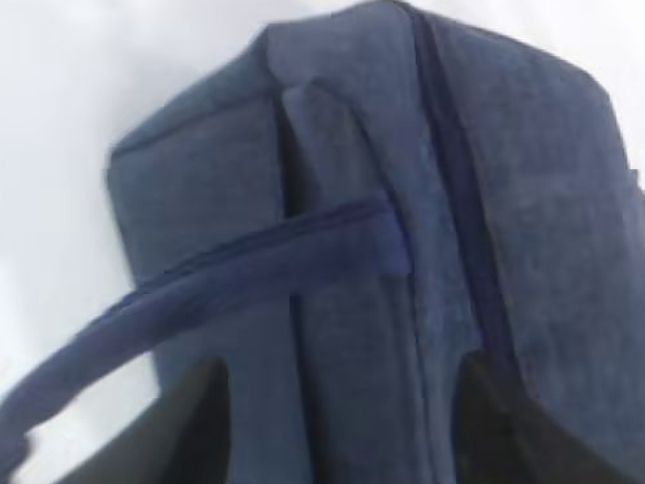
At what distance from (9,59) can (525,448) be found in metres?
0.289

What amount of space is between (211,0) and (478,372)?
0.275m

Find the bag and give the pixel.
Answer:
(435,201)

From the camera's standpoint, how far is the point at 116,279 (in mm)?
311

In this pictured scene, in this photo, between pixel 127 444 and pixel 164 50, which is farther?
pixel 164 50

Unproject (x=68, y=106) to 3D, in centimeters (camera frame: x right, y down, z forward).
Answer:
(-11.9, -6.4, 30.2)

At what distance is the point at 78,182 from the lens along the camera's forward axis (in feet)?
0.999

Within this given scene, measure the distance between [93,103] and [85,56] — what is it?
22 millimetres

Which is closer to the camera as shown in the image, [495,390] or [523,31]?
[495,390]

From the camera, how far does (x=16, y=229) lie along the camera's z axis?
29.5 centimetres

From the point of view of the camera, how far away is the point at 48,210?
30.0 centimetres

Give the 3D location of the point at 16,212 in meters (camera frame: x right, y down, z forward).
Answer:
(-0.139, -0.013, 0.295)

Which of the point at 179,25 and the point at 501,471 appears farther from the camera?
the point at 179,25

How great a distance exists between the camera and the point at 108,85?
308 mm

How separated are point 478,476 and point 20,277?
0.835 ft

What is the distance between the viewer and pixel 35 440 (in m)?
0.299

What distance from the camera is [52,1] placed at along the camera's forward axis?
0.298 m

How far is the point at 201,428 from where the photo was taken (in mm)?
97
